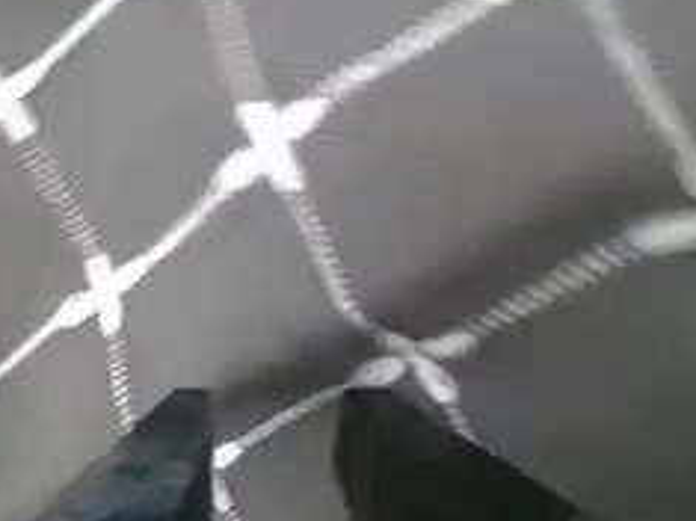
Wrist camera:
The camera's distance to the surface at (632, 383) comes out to 3.6 inches.
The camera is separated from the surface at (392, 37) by 3.7 inches.
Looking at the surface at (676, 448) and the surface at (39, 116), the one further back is the surface at (39, 116).
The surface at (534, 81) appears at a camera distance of 3.5 inches.
